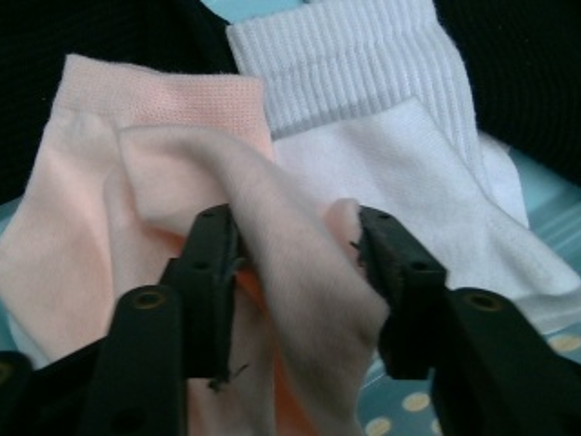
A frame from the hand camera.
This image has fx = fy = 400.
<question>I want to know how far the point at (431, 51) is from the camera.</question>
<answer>13.2 cm, roughly.</answer>
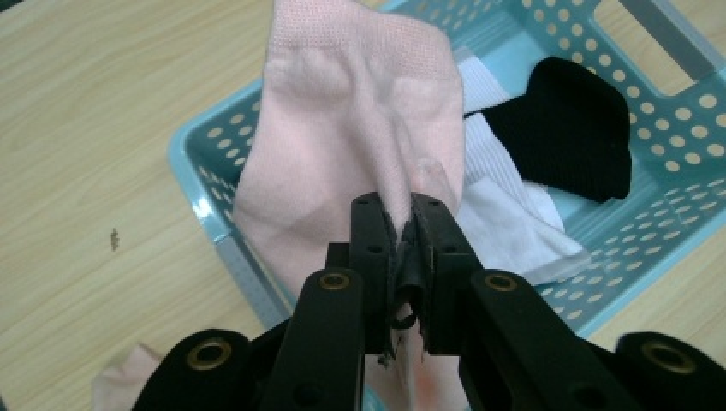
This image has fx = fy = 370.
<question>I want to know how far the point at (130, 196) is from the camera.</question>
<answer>27.7 cm, roughly.</answer>
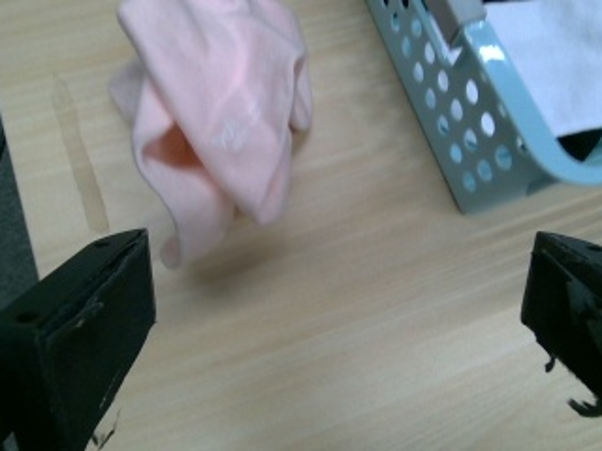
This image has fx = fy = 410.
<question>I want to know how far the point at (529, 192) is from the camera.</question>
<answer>16.1 cm, roughly.</answer>
